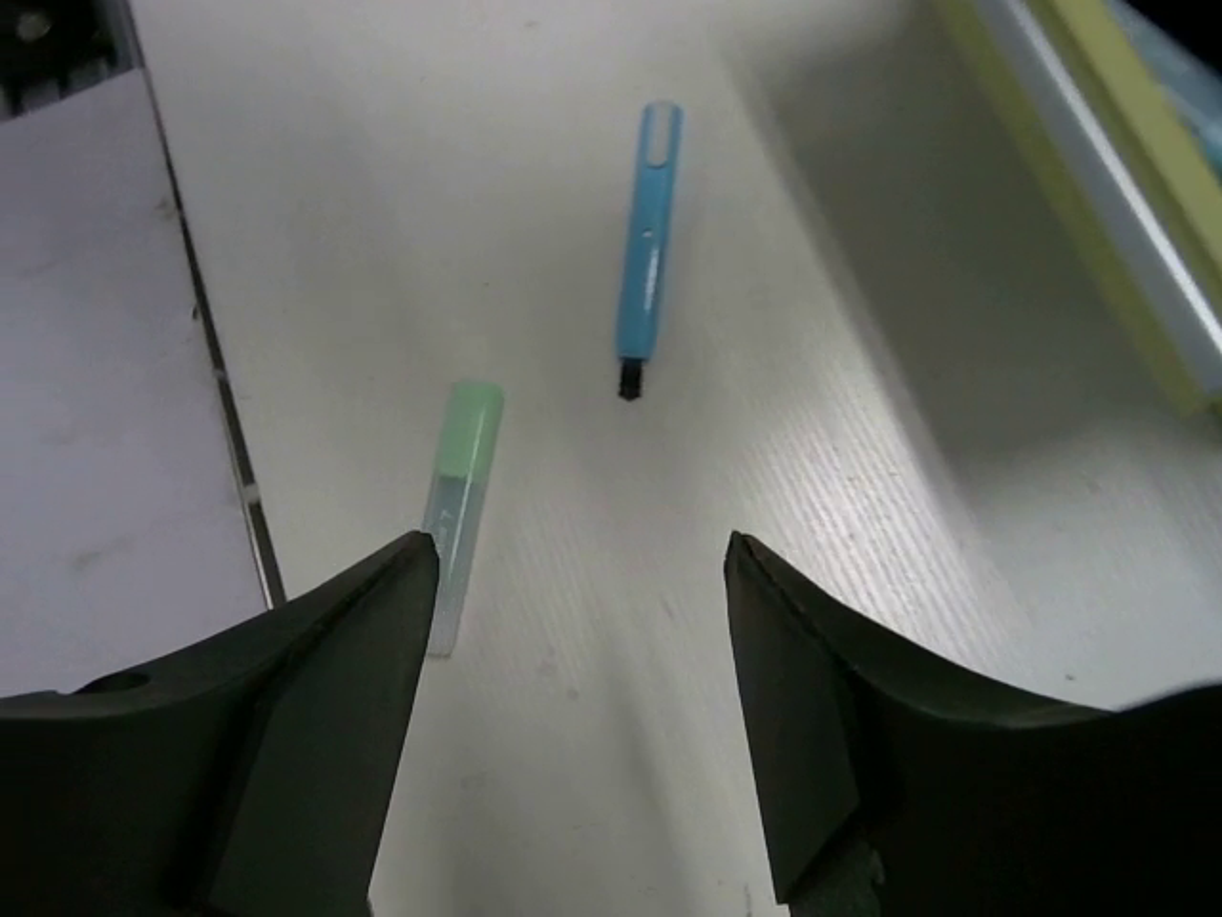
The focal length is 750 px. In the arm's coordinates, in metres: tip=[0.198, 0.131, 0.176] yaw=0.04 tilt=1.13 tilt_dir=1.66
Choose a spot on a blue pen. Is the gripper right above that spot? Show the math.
Blue pen: at (646, 277)
Going straight down, the gripper lands at: (642, 606)
Gap right in the picture ≈ 0.004 m
Gap up in the picture ≈ 0.142 m
Picture right, in the arm's axes = (cos(yaw), sin(yaw)) = (cos(0.04), sin(0.04)) = (0.999, 0.040)
Picture up, in the arm's axes = (-sin(yaw), cos(yaw)) = (-0.040, 0.999)
Move = gap right * picture right + gap up * picture up = 0.004 * (0.999, 0.040) + 0.142 * (-0.040, 0.999) = (-0.002, 0.142) m
Target = tip + move = (0.198, 0.131) + (-0.002, 0.142) = (0.196, 0.273) m
Length of the move = sqrt((-0.002)^2 + 0.142^2) = 0.142 m
Lined up (within 0.02 m)? 0.142 >= 0.02, so no
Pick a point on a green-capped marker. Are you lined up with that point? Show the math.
Green-capped marker: at (459, 497)
Going straight down, the gripper lands at: (642, 606)
Gap right in the picture ≈ -0.079 m
Gap up in the picture ≈ 0.047 m
Picture right, in the arm's axes = (cos(yaw), sin(yaw)) = (cos(0.04), sin(0.04)) = (0.999, 0.040)
Picture up, in the arm's axes = (-sin(yaw), cos(yaw)) = (-0.040, 0.999)
Move = gap right * picture right + gap up * picture up = -0.079 * (0.999, 0.040) + 0.047 * (-0.040, 0.999) = (-0.081, 0.044) m
Target = tip + move = (0.198, 0.131) + (-0.081, 0.044) = (0.117, 0.175) m
Length of the move = sqrt((-0.081)^2 + 0.044^2) = 0.092 m
Lined up (within 0.02 m)? 0.092 >= 0.02, so no
